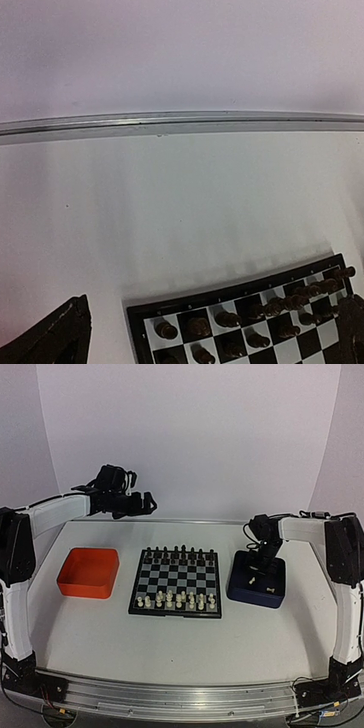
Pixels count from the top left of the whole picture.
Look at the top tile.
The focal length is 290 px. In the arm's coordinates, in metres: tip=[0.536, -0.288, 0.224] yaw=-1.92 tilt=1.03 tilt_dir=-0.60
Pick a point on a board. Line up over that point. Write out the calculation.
Board: at (240, 328)
Spot straight below the gripper: (139, 319)
Error right in the picture ≈ 0.104 m
Error up in the picture ≈ -0.007 m
Picture right, in the arm's axes = (cos(yaw), sin(yaw)) = (cos(-1.92), sin(-1.92)) = (-0.342, -0.940)
Picture up, in the arm's axes = (-sin(yaw), cos(yaw)) = (0.940, -0.342)
Move = error right * picture right + error up * picture up = 0.104 * (-0.342, -0.940) + (-0.007) * (0.940, -0.342) = (-0.042, -0.095) m
Target = tip + move = (0.536, -0.288) + (-0.042, -0.095) = (0.494, -0.383) m
Distance to move = sqrt((-0.042)^2 + (-0.095)^2) = 0.104 m
Lined up before the move (within 0.02 m)? 0.104 >= 0.02, so no
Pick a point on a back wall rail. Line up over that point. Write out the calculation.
Back wall rail: at (173, 122)
Spot straight below the gripper: (139, 319)
Error right in the picture ≈ 0.022 m
Error up in the picture ≈ 0.254 m
Picture right, in the arm's axes = (cos(yaw), sin(yaw)) = (cos(-1.92), sin(-1.92)) = (-0.342, -0.940)
Picture up, in the arm's axes = (-sin(yaw), cos(yaw)) = (0.940, -0.342)
Move = error right * picture right + error up * picture up = 0.022 * (-0.342, -0.940) + 0.254 * (0.940, -0.342) = (0.231, -0.108) m
Target = tip + move = (0.536, -0.288) + (0.231, -0.108) = (0.767, -0.396) m
Distance to move = sqrt(0.231^2 + (-0.108)^2) = 0.255 m
Lined up before the move (within 0.02 m)? 0.255 >= 0.02, so no
